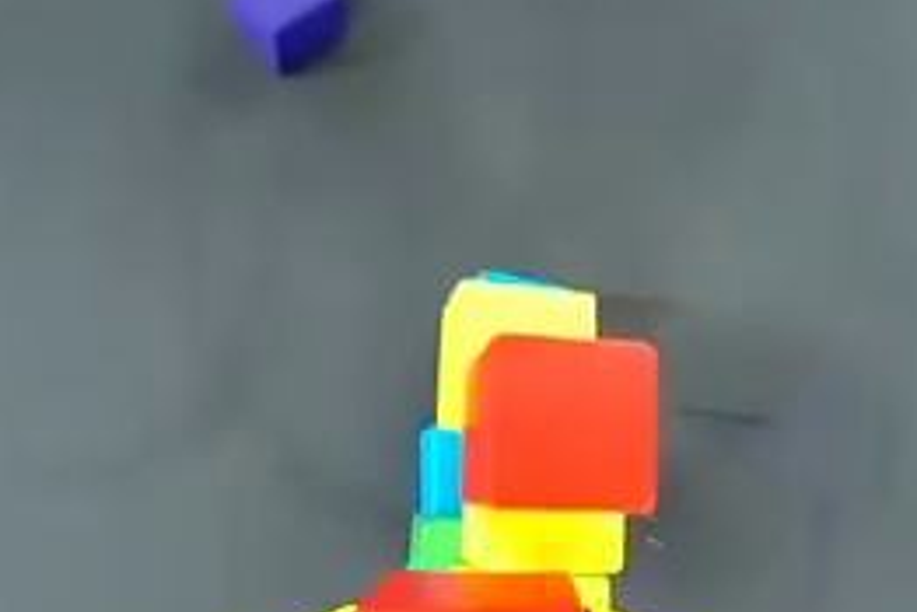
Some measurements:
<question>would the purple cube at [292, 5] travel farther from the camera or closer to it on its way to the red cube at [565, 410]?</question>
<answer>Closer.</answer>
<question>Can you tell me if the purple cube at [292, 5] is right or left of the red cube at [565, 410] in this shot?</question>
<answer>Left.</answer>
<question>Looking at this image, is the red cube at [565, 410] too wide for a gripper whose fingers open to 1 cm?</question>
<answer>Yes.</answer>
